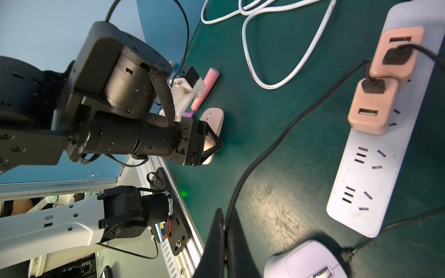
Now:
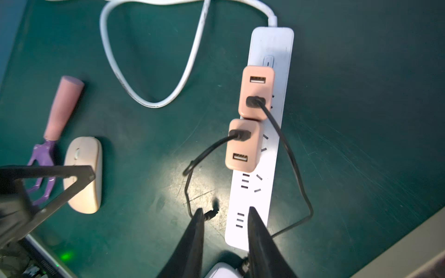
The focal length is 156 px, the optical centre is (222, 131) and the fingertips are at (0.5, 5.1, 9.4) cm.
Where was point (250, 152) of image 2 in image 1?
[382, 107]
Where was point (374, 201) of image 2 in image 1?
out of view
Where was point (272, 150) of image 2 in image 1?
[405, 126]
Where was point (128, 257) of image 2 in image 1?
[225, 206]
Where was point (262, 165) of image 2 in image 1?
[389, 141]
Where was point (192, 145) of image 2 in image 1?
[299, 122]
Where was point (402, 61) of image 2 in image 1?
out of view
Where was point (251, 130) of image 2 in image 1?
[386, 84]
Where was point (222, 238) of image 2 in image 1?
[318, 216]
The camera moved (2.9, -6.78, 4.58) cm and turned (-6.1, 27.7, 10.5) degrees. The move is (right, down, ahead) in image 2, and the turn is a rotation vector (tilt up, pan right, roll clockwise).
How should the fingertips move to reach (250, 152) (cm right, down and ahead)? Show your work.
Same point in image 1: (382, 107)
Lens distortion: small
Without the rotation = (382, 107) rotated by (6.1, -27.7, -10.5) degrees = (269, 82)
Parallax in y = 82 - 152 = -70 px
Pixels from centre = 82 - 131 = -49 px
Depth = (focal length * move down - pixels from centre * move ahead) / parallax = (156 * (-6.78) - (-49) * 4.58) / (-70) = (-1057.68 - (-224.42)) / (-70) = -833.26 / (-70) = 11.9 cm
Right of the camera = (x - centre x) * depth / focal length = (250 - 222) * 11.9 / 156 = 2.1 cm
Down from the camera = (y - centre y) * depth / focal length = (152 - 131) * 11.9 / 156 = 1.6 cm
From the fingertips = (right, down, depth) - fingertips = (2.1, 1.6, 11.9) - (0.5, 5.1, 9.4) = (1.6, -3.5, 2.5) cm
Between the fingers? no
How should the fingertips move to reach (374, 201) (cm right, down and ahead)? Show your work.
Same point in image 1: out of view, so can't triangulate
Depth by eye ~ 17.3 cm
Right of the camera ~ 16.9 cm
Down from the camera ~ 7.3 cm
From the fingertips = (right, down, depth) - fingertips = (16.9, 7.3, 17.3) - (0.5, 5.1, 9.4) = (16.4, 2.2, 7.9) cm
Between the fingers? no
